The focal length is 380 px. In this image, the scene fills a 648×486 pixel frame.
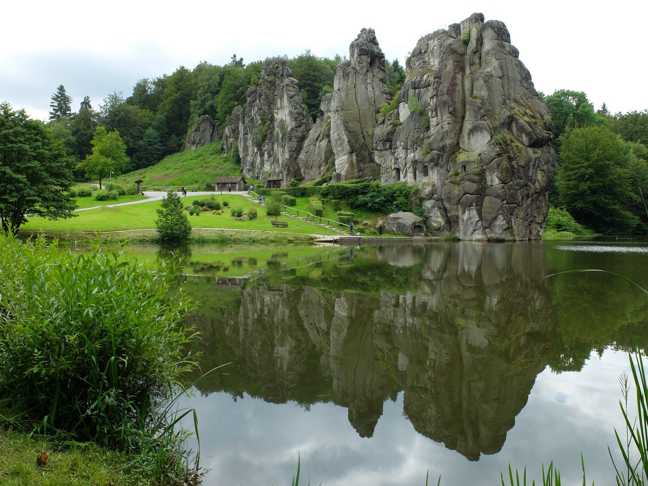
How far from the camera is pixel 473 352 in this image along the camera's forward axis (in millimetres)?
7117

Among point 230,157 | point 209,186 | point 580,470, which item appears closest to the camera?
point 580,470

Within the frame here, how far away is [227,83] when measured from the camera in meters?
79.9

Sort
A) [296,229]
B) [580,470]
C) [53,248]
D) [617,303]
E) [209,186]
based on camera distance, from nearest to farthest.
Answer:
1. [580,470]
2. [53,248]
3. [617,303]
4. [296,229]
5. [209,186]

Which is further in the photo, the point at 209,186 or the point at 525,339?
the point at 209,186

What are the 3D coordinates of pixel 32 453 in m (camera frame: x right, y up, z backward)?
(-2.53, -1.82, -3.30)

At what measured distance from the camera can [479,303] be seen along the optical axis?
35.9 feet

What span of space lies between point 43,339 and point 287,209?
4345cm

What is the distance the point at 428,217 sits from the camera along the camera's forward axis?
4250cm

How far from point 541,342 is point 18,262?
931 cm

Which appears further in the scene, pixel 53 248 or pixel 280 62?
pixel 280 62

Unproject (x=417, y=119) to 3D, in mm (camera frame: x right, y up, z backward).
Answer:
(10806, 14295, -44062)

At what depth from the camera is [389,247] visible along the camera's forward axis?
105 feet

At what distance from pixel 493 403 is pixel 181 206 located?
31.9 meters

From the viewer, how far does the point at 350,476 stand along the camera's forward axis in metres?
4.11

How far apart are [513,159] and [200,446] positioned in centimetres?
4166

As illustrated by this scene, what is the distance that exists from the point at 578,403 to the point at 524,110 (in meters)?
43.1

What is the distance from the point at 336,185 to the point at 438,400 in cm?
4254

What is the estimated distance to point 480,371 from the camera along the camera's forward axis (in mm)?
6312

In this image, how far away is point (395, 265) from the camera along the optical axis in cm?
1977

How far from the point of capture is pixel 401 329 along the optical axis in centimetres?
852

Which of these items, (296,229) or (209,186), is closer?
(296,229)

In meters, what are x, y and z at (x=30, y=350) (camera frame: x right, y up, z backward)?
(-3.00, -1.10, -3.89)
